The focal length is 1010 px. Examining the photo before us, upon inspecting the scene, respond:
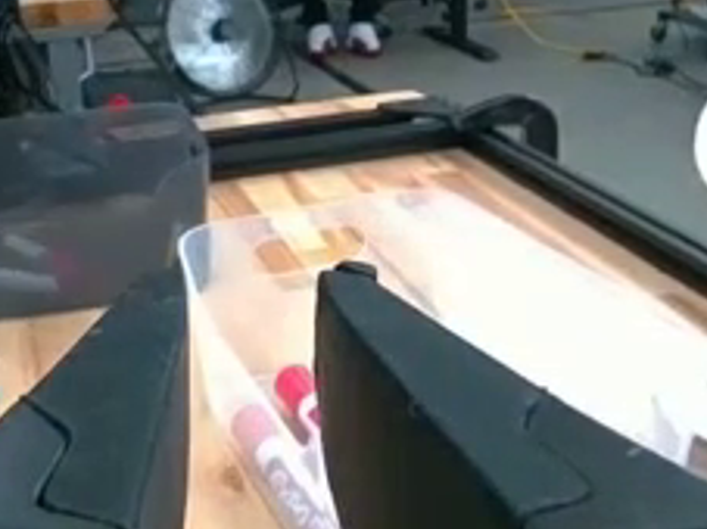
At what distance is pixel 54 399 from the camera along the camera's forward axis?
0.239 feet

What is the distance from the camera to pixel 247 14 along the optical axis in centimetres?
338.4

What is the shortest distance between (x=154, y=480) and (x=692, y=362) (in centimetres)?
44.4

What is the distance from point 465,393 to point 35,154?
0.492m

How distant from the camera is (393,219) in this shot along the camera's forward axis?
0.691 m

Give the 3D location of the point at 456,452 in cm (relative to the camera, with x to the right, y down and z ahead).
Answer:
(0.7, 1.2, 7.2)

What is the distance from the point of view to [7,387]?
49.0cm

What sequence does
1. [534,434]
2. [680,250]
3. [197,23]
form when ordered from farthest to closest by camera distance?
[197,23], [680,250], [534,434]

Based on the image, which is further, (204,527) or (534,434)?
(204,527)

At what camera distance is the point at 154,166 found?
21.66 inches

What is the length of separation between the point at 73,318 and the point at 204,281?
0.267 ft

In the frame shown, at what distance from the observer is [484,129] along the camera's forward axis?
80.2 centimetres

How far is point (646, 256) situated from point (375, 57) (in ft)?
11.610

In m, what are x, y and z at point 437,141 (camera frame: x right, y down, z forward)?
(0.063, -0.098, 0.817)

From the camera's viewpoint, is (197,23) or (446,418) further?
(197,23)

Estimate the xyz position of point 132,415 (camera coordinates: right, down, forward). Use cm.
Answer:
(-1.6, 1.1, 7.1)

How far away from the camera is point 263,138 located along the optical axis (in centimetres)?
81.8

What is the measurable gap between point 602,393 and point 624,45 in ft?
13.694

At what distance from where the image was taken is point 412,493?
81mm

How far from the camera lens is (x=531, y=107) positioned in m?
0.809

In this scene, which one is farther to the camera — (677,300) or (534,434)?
(677,300)

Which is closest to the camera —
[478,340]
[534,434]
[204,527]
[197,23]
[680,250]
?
[534,434]

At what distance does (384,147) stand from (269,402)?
1.234 feet
